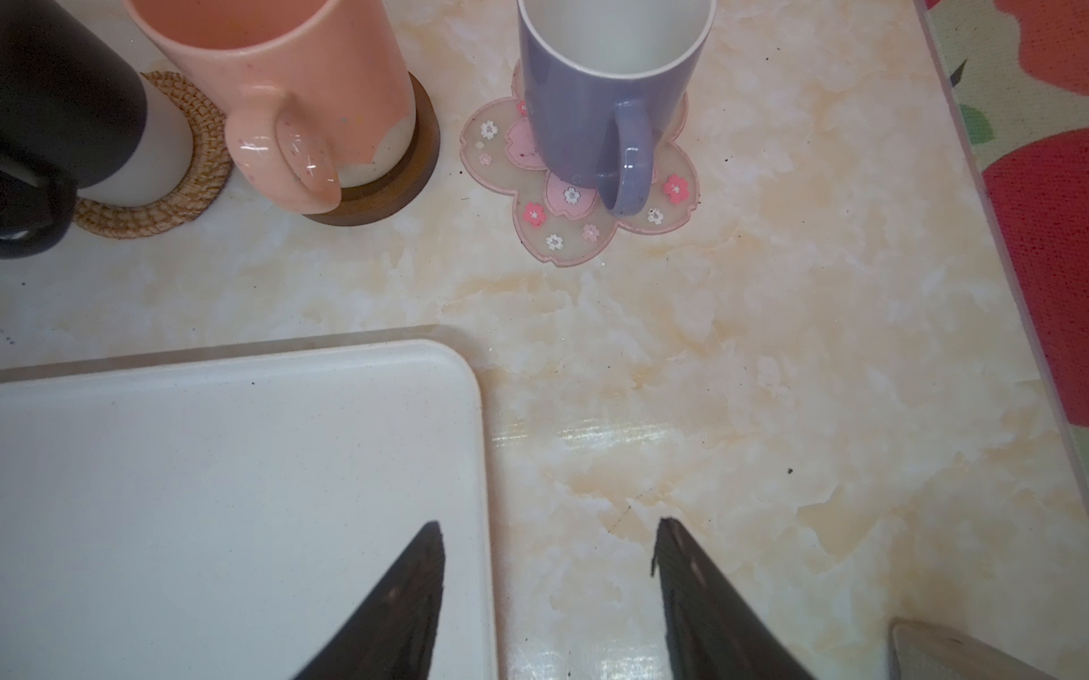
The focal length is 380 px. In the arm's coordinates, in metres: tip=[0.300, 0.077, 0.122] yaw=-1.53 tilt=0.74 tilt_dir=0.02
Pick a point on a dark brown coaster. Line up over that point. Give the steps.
Dark brown coaster: pixel (406, 182)
Spot straight below the gripper: (544, 493)
Offset right in the picture ≈ -0.085 m
Offset up in the picture ≈ 0.165 m
Picture right, in the arm's axes = (cos(yaw), sin(yaw)) = (cos(-1.53), sin(-1.53)) = (0.041, -0.999)
Picture up, in the arm's axes = (-sin(yaw), cos(yaw)) = (0.999, 0.041)
Move = offset right · picture right + offset up · picture up = -0.085 · (0.041, -0.999) + 0.165 · (0.999, 0.041) = (0.161, 0.092) m
Target = tip + move = (0.300, 0.077) + (0.161, 0.092) = (0.461, 0.169) m
Length of the move = √(0.161² + 0.092²) = 0.185 m
Lined up before the move (within 0.02 m)? 0.185 ≥ 0.02, so no
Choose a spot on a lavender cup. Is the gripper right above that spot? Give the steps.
Lavender cup: pixel (590, 88)
Spot straight below the gripper: (544, 493)
Offset right in the picture ≈ 0.017 m
Offset up in the picture ≈ 0.157 m
Picture right, in the arm's axes = (cos(yaw), sin(yaw)) = (cos(-1.53), sin(-1.53)) = (0.041, -0.999)
Picture up, in the arm's axes = (-sin(yaw), cos(yaw)) = (0.999, 0.041)
Move = offset right · picture right + offset up · picture up = 0.017 · (0.041, -0.999) + 0.157 · (0.999, 0.041) = (0.158, -0.011) m
Target = tip + move = (0.300, 0.077) + (0.158, -0.011) = (0.458, 0.066) m
Length of the move = √(0.158² + (-0.011)²) = 0.158 m
Lined up (within 0.02 m)? 0.158 ≥ 0.02, so no
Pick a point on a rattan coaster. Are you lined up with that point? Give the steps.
Rattan coaster: pixel (176, 194)
Spot straight below the gripper: (544, 493)
Offset right in the picture ≈ -0.225 m
Offset up in the picture ≈ 0.158 m
Picture right, in the arm's axes = (cos(yaw), sin(yaw)) = (cos(-1.53), sin(-1.53)) = (0.041, -0.999)
Picture up, in the arm's axes = (-sin(yaw), cos(yaw)) = (0.999, 0.041)
Move = offset right · picture right + offset up · picture up = -0.225 · (0.041, -0.999) + 0.158 · (0.999, 0.041) = (0.149, 0.231) m
Target = tip + move = (0.300, 0.077) + (0.149, 0.231) = (0.449, 0.308) m
Length of the move = √(0.149² + 0.231²) = 0.275 m
Lined up (within 0.02 m)? 0.275 ≥ 0.02, so no
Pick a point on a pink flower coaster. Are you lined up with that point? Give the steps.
Pink flower coaster: pixel (565, 236)
Spot straight below the gripper: (544, 493)
Offset right in the picture ≈ 0.012 m
Offset up in the picture ≈ 0.140 m
Picture right, in the arm's axes = (cos(yaw), sin(yaw)) = (cos(-1.53), sin(-1.53)) = (0.041, -0.999)
Picture up, in the arm's axes = (-sin(yaw), cos(yaw)) = (0.999, 0.041)
Move = offset right · picture right + offset up · picture up = 0.012 · (0.041, -0.999) + 0.140 · (0.999, 0.041) = (0.140, -0.006) m
Target = tip + move = (0.300, 0.077) + (0.140, -0.006) = (0.440, 0.071) m
Length of the move = √(0.140² + (-0.006)²) = 0.140 m
Lined up (within 0.02 m)? 0.140 ≥ 0.02, so no
